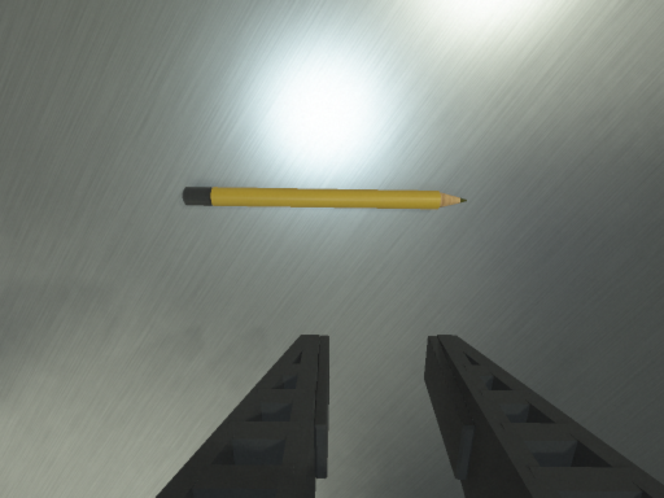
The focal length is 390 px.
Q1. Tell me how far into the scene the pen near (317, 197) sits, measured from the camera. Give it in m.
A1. 0.193 meters

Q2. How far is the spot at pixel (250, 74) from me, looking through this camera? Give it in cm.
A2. 18.1 centimeters

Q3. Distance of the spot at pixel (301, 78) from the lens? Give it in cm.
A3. 18.2 centimeters

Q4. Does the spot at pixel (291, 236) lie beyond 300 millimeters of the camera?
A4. nope

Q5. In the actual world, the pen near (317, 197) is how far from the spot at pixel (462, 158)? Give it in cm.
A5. 7.5 centimeters

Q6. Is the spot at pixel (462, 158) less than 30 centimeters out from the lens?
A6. yep

